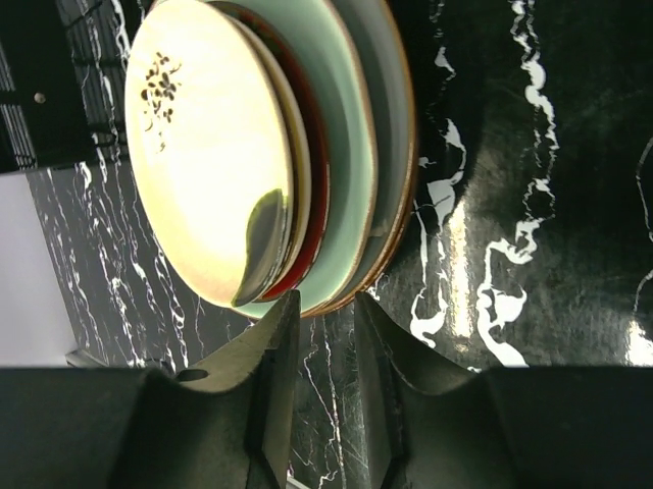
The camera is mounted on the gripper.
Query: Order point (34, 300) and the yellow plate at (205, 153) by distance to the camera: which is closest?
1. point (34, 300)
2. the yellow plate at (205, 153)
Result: 2
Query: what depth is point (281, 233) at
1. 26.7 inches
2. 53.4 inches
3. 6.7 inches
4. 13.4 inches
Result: 3
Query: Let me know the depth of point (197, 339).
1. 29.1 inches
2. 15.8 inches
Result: 2
